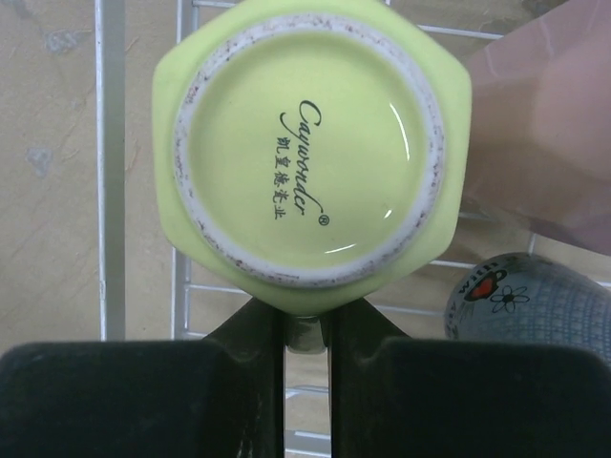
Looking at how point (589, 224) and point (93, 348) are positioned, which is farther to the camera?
point (589, 224)

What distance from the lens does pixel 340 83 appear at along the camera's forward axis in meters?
0.066

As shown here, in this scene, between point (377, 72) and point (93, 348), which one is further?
point (377, 72)

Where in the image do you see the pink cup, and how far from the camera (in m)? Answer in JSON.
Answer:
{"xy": [549, 134], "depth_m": 0.091}

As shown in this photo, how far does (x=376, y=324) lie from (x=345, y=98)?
0.050 meters

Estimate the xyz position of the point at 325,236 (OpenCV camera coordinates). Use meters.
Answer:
(0.003, 0.000, 0.071)

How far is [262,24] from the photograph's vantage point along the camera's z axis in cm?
6.3

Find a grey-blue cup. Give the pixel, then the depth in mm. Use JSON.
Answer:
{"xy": [534, 305], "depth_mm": 139}

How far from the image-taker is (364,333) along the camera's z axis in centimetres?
8.1

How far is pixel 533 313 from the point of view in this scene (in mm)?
136

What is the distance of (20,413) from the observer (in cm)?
3.0

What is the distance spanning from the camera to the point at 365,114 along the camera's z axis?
6.7 centimetres

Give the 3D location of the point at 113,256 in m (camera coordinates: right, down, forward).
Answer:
(-0.067, 0.007, 0.125)

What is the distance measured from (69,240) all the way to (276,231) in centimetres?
22.1

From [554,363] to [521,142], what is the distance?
87mm

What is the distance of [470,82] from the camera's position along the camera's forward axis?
0.068m

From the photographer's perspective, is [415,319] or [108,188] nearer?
[108,188]

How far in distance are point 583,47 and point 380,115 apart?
5.5cm

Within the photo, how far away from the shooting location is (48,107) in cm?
21.8
